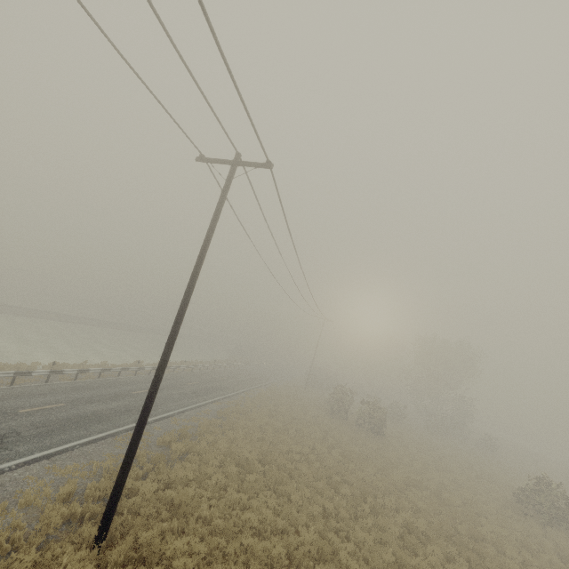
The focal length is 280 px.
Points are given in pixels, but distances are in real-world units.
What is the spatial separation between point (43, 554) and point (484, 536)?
18.8 meters

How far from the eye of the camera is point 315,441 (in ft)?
68.7

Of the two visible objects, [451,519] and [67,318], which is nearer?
[451,519]

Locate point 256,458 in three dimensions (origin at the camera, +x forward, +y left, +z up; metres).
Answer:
(15.20, 1.50, -9.28)

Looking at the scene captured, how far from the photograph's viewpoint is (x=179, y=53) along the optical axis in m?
6.10

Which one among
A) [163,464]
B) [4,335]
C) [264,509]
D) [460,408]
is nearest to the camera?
[264,509]

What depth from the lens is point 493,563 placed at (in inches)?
436

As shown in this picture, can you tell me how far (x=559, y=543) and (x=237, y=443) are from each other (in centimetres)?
1830

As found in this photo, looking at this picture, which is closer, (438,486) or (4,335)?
(438,486)

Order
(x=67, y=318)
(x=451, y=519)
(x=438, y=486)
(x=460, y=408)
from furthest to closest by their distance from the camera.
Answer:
1. (x=67, y=318)
2. (x=460, y=408)
3. (x=438, y=486)
4. (x=451, y=519)

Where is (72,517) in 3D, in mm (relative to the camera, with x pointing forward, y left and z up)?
(8344, 6219, -6844)

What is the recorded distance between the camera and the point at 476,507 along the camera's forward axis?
16703 mm

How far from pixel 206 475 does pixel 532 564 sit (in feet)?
49.5

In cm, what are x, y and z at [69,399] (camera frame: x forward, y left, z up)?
(1602, 1209, -648)

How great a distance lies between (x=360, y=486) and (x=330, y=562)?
684 cm

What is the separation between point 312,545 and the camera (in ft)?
33.2

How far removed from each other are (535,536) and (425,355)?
27.9m

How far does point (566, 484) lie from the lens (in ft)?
99.2

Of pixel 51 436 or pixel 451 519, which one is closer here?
pixel 51 436

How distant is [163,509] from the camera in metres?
9.79

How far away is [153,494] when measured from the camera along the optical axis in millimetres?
9992
